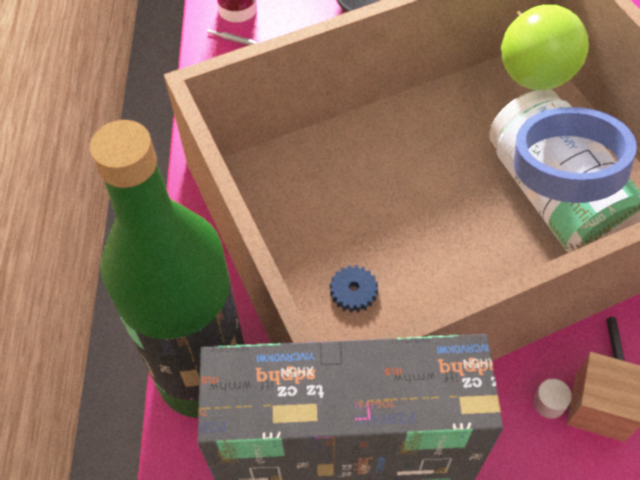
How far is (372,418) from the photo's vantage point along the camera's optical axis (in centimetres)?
43.6

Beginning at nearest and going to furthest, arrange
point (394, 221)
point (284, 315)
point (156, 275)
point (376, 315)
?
point (156, 275)
point (284, 315)
point (376, 315)
point (394, 221)

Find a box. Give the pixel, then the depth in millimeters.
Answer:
(349,409), 439 millimeters

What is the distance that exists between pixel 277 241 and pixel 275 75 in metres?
0.147

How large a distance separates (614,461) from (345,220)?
0.979 ft

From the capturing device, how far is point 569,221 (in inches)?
26.10

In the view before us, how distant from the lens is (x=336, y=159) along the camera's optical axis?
2.519 ft

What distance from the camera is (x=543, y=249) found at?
2.338 ft

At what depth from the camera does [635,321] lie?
67.8 cm

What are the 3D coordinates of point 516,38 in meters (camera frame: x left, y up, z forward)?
(-0.165, 0.169, 0.677)

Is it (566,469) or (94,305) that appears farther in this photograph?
(94,305)

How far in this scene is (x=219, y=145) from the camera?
75.4cm

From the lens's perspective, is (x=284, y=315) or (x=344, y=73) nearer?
(x=284, y=315)

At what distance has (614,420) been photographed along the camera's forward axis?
59.9 centimetres

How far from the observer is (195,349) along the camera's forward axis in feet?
1.748

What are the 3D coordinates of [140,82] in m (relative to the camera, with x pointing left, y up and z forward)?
(0.453, 0.397, 2.034)

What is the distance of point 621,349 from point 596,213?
0.371ft

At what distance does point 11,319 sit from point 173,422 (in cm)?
71.5
